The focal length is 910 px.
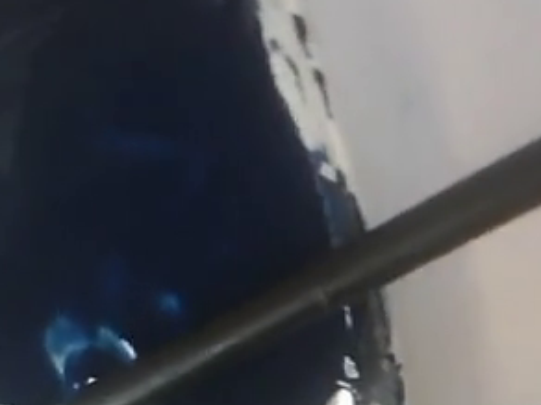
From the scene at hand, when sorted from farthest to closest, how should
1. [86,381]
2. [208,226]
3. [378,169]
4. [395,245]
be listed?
[86,381] → [208,226] → [378,169] → [395,245]

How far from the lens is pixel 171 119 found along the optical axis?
21.9 centimetres

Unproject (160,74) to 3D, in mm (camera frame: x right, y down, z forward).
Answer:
(-25, -29, 216)

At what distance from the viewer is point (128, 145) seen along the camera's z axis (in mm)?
229

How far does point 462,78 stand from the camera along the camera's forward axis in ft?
0.596

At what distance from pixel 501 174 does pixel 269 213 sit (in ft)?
0.199

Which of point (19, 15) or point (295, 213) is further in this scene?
point (19, 15)

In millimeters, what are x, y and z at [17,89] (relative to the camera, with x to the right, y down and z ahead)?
(-66, -29, 249)

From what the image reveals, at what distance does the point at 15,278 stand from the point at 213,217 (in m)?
0.082

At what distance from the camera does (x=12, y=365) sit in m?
0.283

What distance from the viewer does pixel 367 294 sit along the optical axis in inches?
7.27

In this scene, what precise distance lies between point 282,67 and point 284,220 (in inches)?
1.38

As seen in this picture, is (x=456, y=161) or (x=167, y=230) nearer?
(x=456, y=161)

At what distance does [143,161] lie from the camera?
0.748 ft

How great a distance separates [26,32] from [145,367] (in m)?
0.090

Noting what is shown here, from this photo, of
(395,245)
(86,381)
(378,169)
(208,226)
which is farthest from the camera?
(86,381)

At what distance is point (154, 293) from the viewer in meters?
0.239

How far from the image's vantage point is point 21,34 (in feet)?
0.790

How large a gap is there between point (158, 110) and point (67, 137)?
3.4cm

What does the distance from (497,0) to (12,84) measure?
0.134 metres

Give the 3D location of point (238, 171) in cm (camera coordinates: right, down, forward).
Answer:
(-0.7, -0.7, 21.1)

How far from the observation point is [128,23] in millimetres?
217

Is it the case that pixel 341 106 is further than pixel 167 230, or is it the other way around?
pixel 167 230
